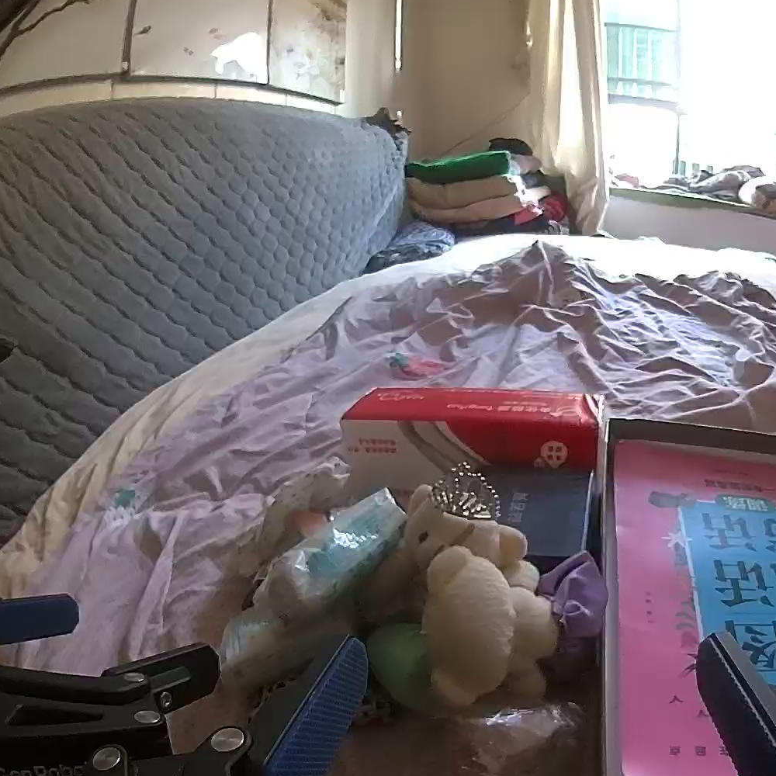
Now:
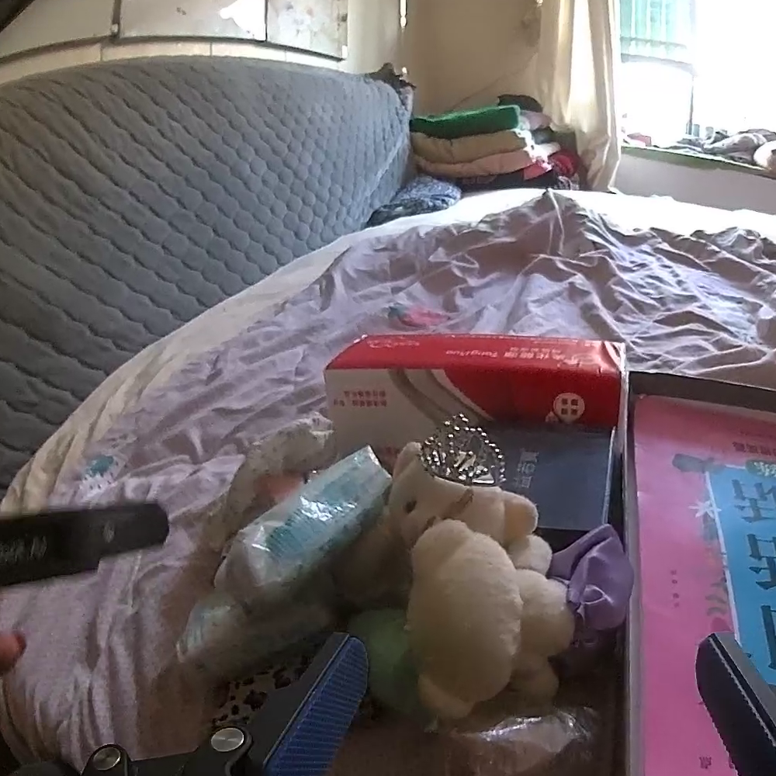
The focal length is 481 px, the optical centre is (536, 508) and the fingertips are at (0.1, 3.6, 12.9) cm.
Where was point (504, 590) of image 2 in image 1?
[500, 602]
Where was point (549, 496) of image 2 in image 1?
[538, 529]
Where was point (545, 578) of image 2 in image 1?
[534, 595]
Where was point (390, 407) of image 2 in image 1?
[399, 453]
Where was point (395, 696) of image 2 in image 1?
[409, 694]
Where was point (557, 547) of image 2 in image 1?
[544, 570]
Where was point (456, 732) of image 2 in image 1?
[462, 718]
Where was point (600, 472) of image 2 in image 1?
[580, 509]
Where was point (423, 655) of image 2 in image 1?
[435, 656]
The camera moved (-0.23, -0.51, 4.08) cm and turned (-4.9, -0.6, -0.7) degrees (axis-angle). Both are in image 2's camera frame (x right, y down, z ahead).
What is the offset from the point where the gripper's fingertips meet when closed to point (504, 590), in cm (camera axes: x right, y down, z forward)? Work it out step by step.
Same point in image 1: (500, 602)
Lens distortion: small
Corrected for the turn = (500, 602) rotated by (4.9, 0.6, 0.7) degrees = (505, 559)
Disparity in y = 559 - 590 = -31 px
Pixels from centre = 559 - 508 = 51 px
Depth = (focal length * move down - pixels from centre * move ahead) / disparity = (481 * (-0.51) - 51 * 4.08) / (-31) = (-245.31 - 208.08) / (-31) = -453.39 / (-31) = 14.6 cm
Right of the camera = (x - centre x) * depth / focal length = (504 - 536) * 14.6 / 481 = -1.0 cm
Down from the camera = (y - centre y) * depth / focal length = (590 - 508) * 14.6 / 481 = 2.5 cm
From the fingertips = (right, down, depth) - fingertips = (-1.0, 2.5, 14.6) - (0.1, 3.6, 12.9) = (-1.1, -1.1, 1.7) cm
Between the fingers? no
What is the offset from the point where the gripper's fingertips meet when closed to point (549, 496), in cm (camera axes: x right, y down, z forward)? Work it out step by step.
Same point in image 1: (538, 529)
Lens distortion: small
Corrected for the turn = (538, 529) rotated by (4.9, 0.6, 0.7) degrees = (543, 488)
Disparity in y = 488 - 496 = -8 px, too small to triangulate
Estimated depth ≈ 20.8 cm
Right of the camera = (x - centre x) * depth / focal length = (549 - 536) * 20.8 / 481 = 0.6 cm
Down from the camera = (y - centre y) * depth / focal length = (496 - 508) * 20.8 / 481 = -0.5 cm
From the fingertips = (right, down, depth) - fingertips = (0.6, -0.5, 20.8) - (0.1, 3.6, 12.9) = (0.5, -4.1, 7.9) cm
Between the fingers? no
